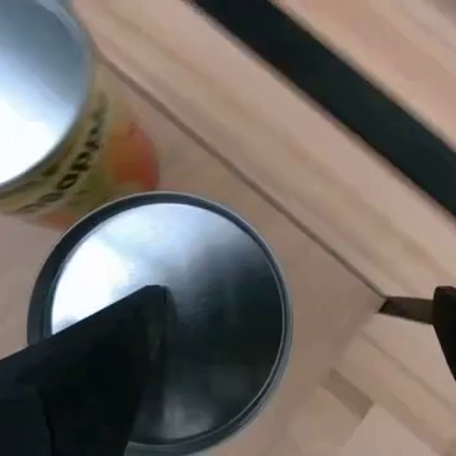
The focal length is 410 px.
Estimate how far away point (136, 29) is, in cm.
26.6
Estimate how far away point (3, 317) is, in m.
0.20
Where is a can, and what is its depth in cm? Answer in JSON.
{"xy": [169, 240], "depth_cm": 10.6}
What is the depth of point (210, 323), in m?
0.10
